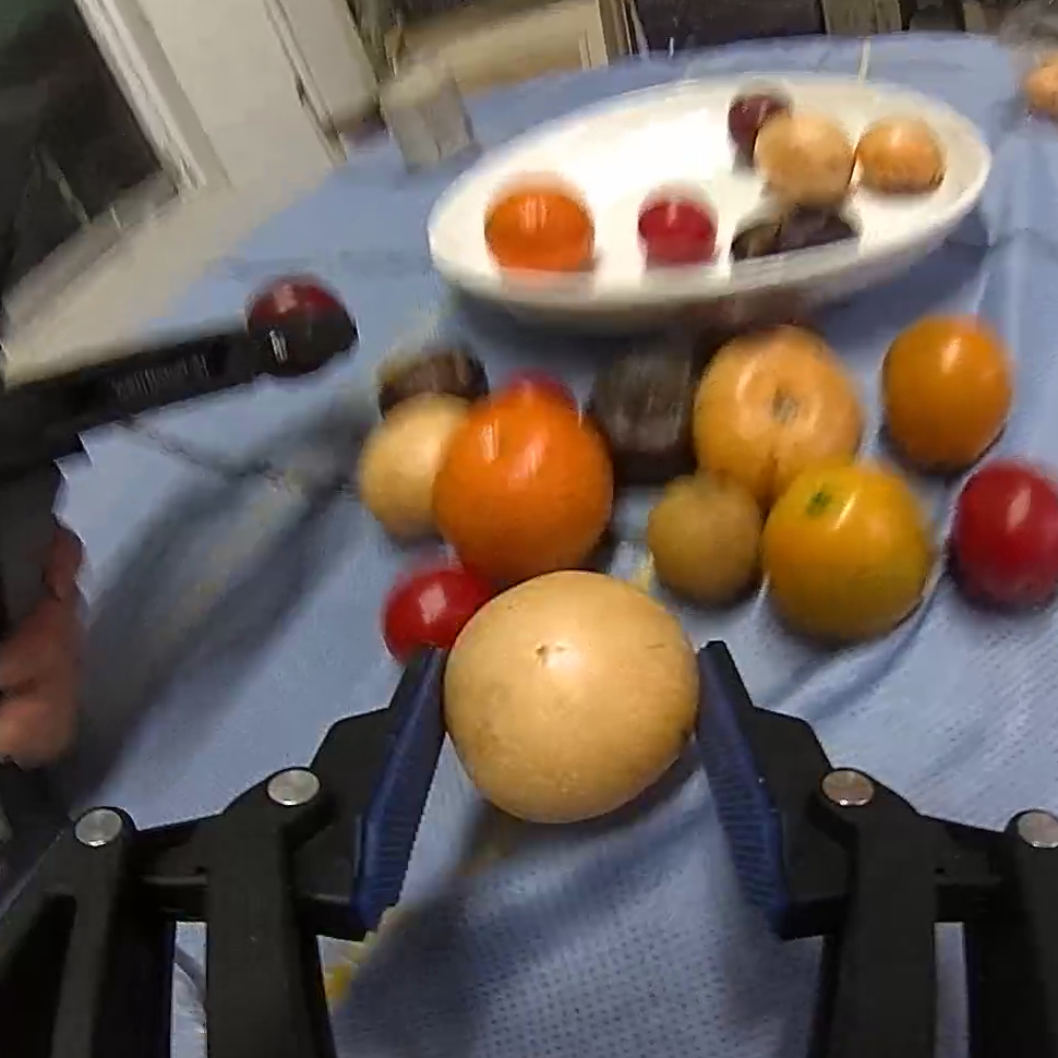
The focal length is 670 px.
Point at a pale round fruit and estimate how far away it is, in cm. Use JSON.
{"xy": [575, 674], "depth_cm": 10.7}
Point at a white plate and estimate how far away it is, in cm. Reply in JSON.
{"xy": [623, 147], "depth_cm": 35.7}
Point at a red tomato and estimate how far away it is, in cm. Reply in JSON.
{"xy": [1011, 546], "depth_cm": 11.7}
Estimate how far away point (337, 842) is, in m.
0.07
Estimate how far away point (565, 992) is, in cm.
10.7
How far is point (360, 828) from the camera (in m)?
0.07
